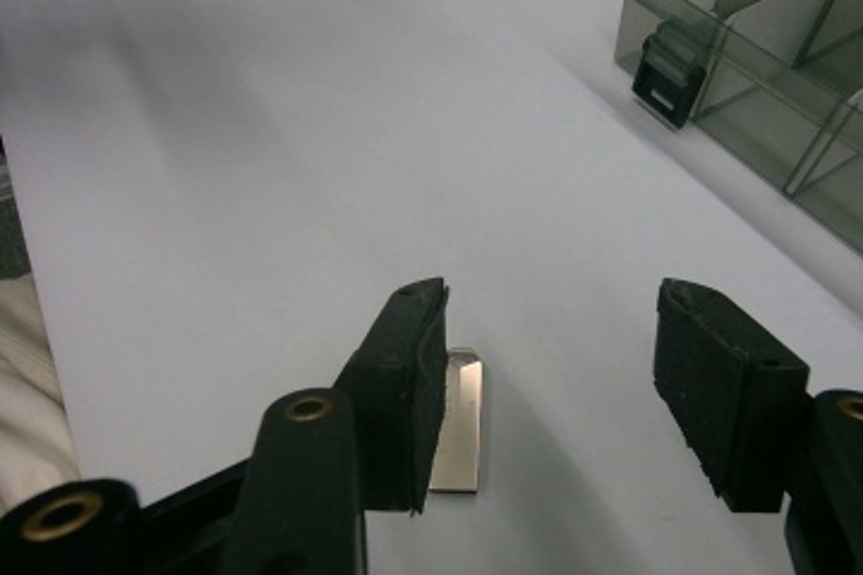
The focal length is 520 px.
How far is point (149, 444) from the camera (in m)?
0.135
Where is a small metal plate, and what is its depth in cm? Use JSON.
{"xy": [456, 458], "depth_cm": 13.3}
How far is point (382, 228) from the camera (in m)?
0.175
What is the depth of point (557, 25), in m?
0.241
